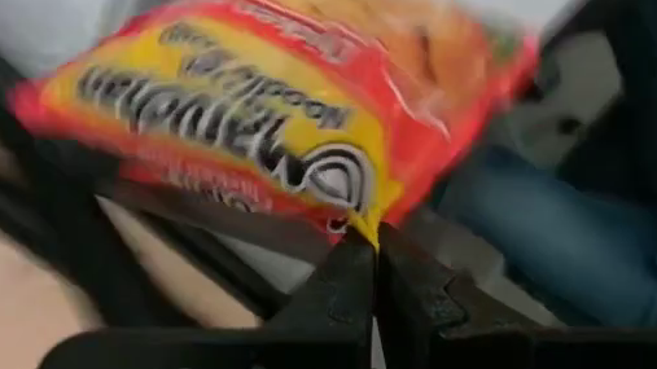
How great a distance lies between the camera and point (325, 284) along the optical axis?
70 millimetres

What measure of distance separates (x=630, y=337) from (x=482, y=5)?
0.316 metres

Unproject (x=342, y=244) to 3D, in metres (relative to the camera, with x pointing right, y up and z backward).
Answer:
(0.003, -0.012, -0.089)

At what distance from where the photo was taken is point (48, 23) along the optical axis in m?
0.238

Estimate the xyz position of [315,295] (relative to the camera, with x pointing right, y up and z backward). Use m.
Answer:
(-0.002, -0.017, -0.067)

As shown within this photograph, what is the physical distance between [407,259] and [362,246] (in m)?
0.010

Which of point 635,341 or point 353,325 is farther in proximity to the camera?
point 353,325

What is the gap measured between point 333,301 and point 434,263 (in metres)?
0.024

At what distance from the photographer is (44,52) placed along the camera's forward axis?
239 mm

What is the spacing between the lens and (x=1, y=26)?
0.231 m

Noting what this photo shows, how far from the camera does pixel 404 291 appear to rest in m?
0.070

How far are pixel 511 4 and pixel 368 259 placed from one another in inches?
11.83

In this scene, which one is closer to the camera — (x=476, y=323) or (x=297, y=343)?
(x=297, y=343)

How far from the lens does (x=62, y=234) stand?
0.237 meters

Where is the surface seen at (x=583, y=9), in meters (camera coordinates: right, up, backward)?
(0.202, 0.139, -0.324)

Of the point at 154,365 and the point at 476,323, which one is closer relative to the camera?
the point at 154,365

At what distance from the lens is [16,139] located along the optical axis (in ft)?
0.747

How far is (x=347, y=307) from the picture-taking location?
6.3cm

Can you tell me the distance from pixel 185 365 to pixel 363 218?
7.0 cm

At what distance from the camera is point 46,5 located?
0.771 feet
